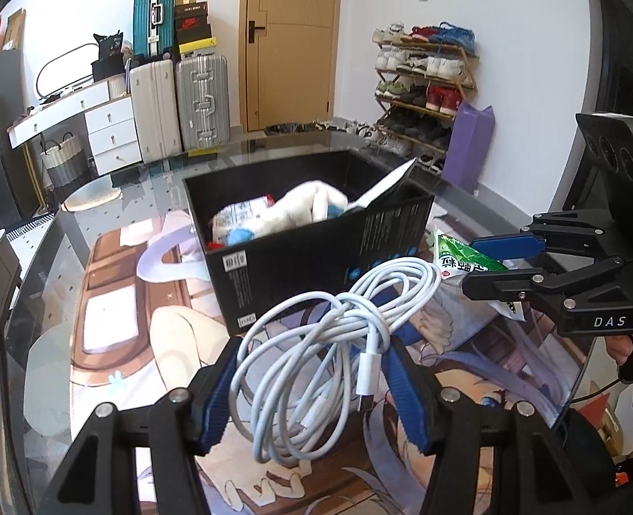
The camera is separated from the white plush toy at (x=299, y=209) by 18.6 centimeters.
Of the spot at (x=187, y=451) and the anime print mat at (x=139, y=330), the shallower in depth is the spot at (x=187, y=451).
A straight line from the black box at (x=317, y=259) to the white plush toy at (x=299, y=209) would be 3.8 centimeters long.
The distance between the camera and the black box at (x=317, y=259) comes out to 17.3 centimeters.
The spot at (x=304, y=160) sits 25.5 centimeters from the camera.
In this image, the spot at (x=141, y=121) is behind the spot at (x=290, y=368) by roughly 124.7 centimeters.
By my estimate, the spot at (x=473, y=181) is 140.5 centimeters from the camera.
